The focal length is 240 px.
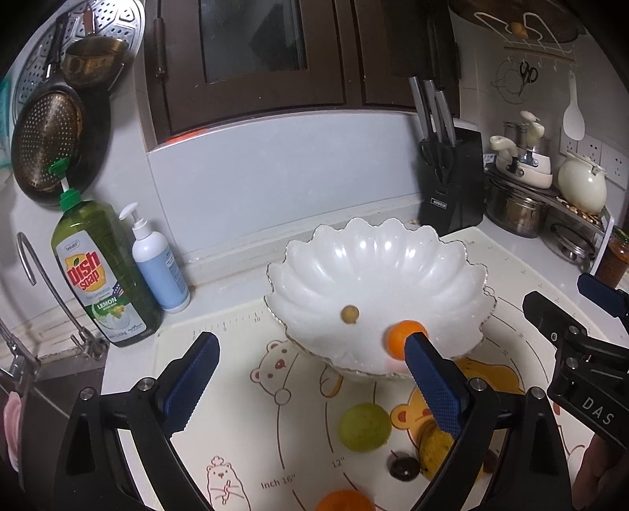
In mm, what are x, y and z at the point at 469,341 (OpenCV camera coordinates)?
(157, 74, 195)

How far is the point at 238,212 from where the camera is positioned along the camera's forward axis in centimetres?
38.6

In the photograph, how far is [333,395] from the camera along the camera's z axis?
0.23 m

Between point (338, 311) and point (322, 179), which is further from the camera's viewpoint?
point (322, 179)

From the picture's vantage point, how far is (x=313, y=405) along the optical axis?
0.22 metres

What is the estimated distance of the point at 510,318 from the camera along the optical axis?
26.6cm

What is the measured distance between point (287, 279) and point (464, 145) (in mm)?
395

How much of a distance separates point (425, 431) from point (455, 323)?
0.14 m

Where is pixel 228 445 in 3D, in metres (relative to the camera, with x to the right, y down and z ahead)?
(-0.085, 0.181, 0.186)

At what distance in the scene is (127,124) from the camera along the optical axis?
9.02 inches

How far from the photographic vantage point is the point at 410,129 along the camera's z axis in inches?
16.37

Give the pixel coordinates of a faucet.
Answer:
(56, 296)

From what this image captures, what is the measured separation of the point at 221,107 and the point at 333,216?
296 mm

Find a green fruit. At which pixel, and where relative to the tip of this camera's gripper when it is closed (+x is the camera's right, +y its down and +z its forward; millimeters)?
(364,426), offset (44, 96, 34)

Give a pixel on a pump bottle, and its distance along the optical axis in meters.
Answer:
(157,267), 0.297 meters

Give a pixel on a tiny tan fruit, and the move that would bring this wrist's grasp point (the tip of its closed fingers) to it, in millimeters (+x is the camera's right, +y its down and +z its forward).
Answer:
[349, 314], offset (50, 27, 178)

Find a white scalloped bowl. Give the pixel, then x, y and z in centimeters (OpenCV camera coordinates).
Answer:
[377,267], at (10.5, 0.1, 37.7)

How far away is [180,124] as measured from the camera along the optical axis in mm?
317

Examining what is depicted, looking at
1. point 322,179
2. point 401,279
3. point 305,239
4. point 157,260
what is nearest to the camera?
point 157,260

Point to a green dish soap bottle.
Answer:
(102,275)

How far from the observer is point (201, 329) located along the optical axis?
0.32 metres

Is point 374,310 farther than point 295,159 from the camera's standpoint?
No

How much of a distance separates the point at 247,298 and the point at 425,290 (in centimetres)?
27.1
